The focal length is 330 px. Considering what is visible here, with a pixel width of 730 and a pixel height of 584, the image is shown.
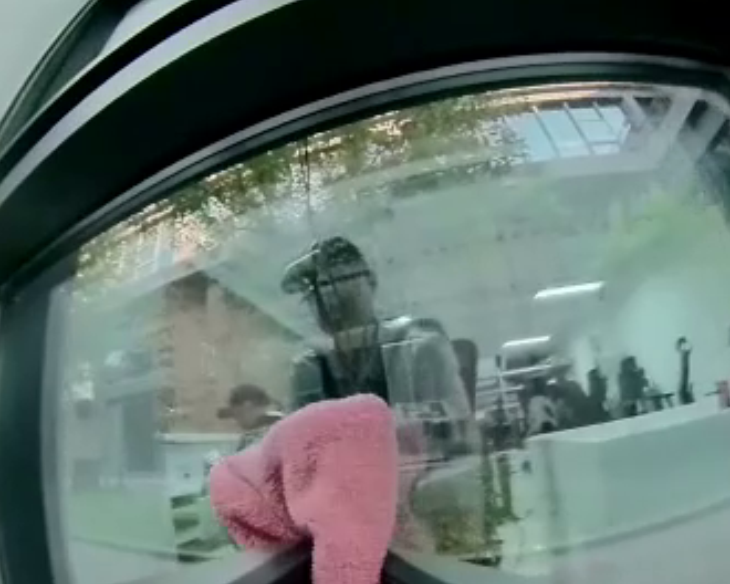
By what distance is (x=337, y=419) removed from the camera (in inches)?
3.69

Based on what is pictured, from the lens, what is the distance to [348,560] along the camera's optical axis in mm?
70

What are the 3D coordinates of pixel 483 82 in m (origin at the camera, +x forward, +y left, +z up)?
(0.244, -0.089, 0.163)

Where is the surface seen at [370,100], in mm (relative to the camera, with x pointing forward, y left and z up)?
(254, -5, 148)

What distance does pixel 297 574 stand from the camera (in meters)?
0.068

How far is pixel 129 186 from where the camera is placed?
27.6 centimetres

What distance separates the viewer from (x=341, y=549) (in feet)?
0.237

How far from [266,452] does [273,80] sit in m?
0.248

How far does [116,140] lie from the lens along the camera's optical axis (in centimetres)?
23.4

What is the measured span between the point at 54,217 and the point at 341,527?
1.315ft

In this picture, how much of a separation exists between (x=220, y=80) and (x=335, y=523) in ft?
0.907

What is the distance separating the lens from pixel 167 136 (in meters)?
0.246

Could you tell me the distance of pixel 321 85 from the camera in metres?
0.239

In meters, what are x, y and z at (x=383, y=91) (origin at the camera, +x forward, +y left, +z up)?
(0.248, -0.015, 0.153)

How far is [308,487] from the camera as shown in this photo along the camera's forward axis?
0.278ft

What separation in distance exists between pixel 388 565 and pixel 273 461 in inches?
1.84

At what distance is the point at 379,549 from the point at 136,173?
13.25 inches
